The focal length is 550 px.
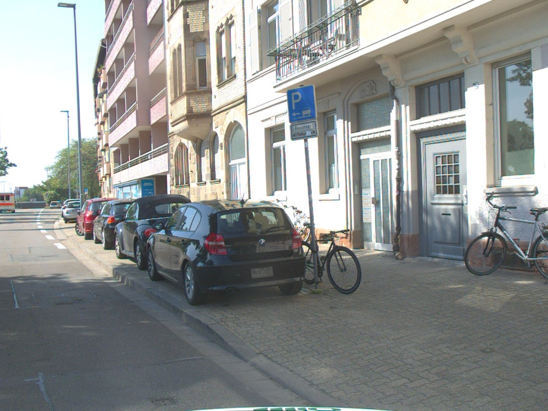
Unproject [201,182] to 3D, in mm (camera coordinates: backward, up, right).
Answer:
(-23800, 948, -3123)

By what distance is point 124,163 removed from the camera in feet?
147

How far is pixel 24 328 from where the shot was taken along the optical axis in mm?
6980

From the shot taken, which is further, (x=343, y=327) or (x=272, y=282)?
(x=272, y=282)

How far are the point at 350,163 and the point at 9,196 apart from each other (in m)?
71.3

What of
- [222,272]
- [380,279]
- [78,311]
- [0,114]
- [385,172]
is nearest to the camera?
[222,272]

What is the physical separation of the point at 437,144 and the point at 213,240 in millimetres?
5599

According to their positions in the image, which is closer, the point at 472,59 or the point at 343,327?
the point at 343,327

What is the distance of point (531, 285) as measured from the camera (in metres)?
7.86

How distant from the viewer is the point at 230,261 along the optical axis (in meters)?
7.34

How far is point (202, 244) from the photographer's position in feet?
23.9

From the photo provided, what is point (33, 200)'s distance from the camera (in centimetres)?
7512

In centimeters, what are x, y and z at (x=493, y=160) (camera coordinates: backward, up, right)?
(-957, 74, 377)

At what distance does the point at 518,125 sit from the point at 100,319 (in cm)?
786

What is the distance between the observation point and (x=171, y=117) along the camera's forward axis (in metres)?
28.0

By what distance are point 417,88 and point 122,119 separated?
3271cm

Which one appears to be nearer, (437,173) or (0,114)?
(437,173)

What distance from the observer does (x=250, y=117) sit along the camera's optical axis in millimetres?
18336

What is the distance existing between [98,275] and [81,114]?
15.1 m

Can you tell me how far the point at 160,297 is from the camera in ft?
28.5

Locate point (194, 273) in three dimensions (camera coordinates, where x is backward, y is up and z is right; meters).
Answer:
(-7.75, -0.91, -1.11)

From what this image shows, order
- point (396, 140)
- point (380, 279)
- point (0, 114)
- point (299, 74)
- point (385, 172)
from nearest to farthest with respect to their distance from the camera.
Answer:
point (380, 279)
point (396, 140)
point (385, 172)
point (299, 74)
point (0, 114)

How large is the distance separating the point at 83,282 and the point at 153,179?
26.7 metres
